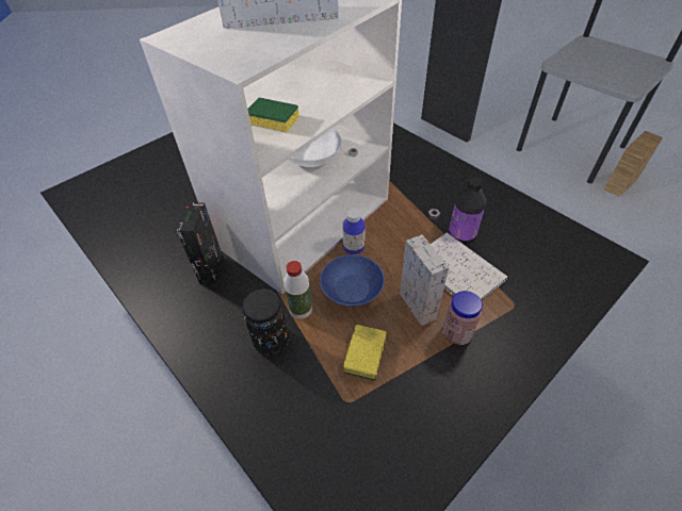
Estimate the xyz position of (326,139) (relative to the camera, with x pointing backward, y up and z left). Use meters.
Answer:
(-1.060, 0.273, 0.034)

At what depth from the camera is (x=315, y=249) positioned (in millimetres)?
1075

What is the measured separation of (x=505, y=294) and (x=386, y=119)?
1.549ft

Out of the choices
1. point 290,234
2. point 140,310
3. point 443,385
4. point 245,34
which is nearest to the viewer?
point 245,34

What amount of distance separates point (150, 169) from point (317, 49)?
61.5 cm

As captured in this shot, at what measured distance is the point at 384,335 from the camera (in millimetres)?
898

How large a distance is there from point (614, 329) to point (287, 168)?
1.363 metres

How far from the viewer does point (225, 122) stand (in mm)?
709

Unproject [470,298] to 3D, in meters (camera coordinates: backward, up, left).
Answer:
(-0.848, -0.082, -0.245)

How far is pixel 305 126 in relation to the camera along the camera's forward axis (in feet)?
2.761

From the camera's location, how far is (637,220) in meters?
1.992

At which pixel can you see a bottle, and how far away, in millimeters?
(297, 291), 884 millimeters

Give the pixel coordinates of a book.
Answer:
(467, 268)

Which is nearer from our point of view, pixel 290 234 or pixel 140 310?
pixel 140 310

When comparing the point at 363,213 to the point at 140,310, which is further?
the point at 363,213

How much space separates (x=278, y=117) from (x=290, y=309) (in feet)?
1.272

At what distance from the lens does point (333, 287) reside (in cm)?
100.1

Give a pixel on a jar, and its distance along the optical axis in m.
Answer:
(265, 322), 0.815 m

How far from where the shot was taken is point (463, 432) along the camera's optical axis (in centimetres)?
79.5

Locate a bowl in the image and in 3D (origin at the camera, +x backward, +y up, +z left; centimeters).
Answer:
(352,280), at (-101.8, -5.7, -2.5)

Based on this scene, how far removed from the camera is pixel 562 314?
3.115 ft
